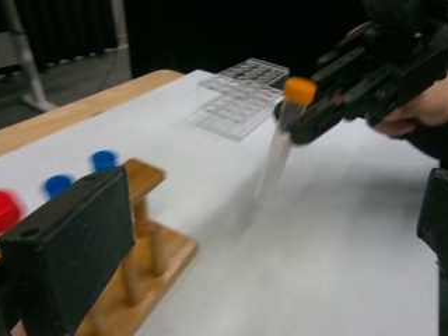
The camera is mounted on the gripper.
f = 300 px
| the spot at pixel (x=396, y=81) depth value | 20 centimetres |
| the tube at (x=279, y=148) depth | 23 centimetres |
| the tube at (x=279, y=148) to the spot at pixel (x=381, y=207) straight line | 21 centimetres |
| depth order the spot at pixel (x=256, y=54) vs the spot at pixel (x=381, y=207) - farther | The spot at pixel (x=256, y=54) |
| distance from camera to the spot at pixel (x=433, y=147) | 28 centimetres |
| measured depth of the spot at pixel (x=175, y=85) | 61 centimetres |
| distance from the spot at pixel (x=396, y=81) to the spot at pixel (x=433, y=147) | 13 centimetres |
